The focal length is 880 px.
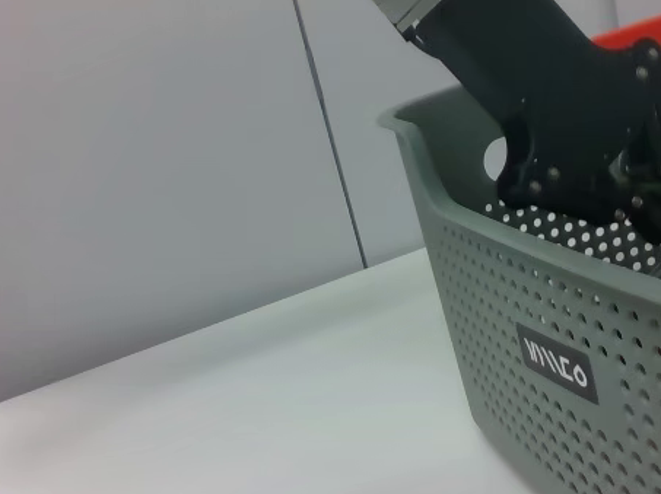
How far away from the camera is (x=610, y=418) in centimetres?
33.8

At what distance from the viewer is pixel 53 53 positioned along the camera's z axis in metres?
0.774

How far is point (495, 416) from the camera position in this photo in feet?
1.553

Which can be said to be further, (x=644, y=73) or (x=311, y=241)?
(x=311, y=241)

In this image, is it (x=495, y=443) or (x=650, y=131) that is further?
(x=495, y=443)

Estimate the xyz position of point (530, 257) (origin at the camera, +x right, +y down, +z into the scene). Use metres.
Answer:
(0.078, 0.004, 0.341)

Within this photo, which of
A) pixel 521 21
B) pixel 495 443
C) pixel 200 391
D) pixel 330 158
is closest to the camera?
pixel 521 21

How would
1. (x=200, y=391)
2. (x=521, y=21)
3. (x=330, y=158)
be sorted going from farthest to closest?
(x=330, y=158)
(x=200, y=391)
(x=521, y=21)

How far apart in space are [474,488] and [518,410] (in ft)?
0.248

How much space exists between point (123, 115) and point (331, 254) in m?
0.237

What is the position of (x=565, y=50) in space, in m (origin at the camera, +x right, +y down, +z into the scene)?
(0.101, -0.084, 0.381)

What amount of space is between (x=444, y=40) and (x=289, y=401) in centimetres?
34.0

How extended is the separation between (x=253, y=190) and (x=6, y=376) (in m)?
0.294

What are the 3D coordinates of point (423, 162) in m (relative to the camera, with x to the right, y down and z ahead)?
(0.046, -0.041, 0.430)

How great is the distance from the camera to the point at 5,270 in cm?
82.2

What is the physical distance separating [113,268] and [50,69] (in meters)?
0.189

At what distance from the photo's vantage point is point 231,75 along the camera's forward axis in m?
0.809

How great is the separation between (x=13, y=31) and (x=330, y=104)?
0.281 metres

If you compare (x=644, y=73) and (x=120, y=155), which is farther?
(x=120, y=155)

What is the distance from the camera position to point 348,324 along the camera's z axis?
74.9 centimetres

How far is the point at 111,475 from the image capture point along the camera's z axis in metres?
0.616

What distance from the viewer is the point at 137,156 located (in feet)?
2.670

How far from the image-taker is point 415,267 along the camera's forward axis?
83.5 centimetres
